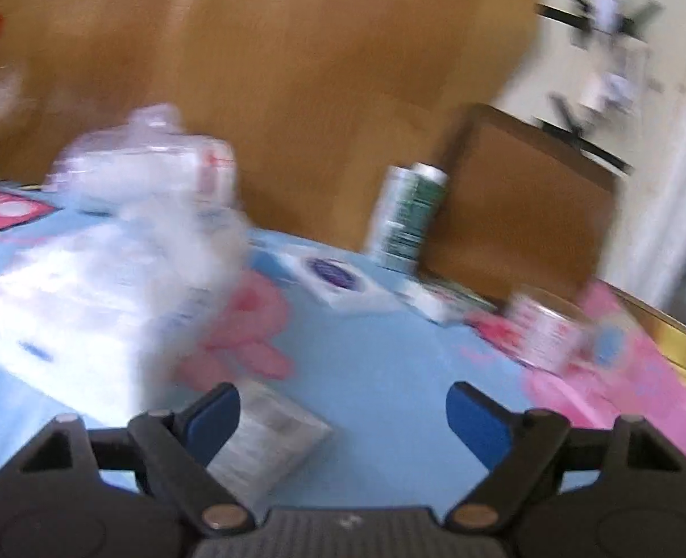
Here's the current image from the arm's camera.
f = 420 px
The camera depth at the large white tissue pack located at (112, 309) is 13.1 cm.
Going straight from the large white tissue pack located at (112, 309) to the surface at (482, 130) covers 48.9 cm.
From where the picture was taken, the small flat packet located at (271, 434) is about 17.4 cm away.
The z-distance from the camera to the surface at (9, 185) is 32.7 cm.
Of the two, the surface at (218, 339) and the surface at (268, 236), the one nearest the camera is the surface at (218, 339).
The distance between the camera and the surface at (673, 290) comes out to 60.3 cm.
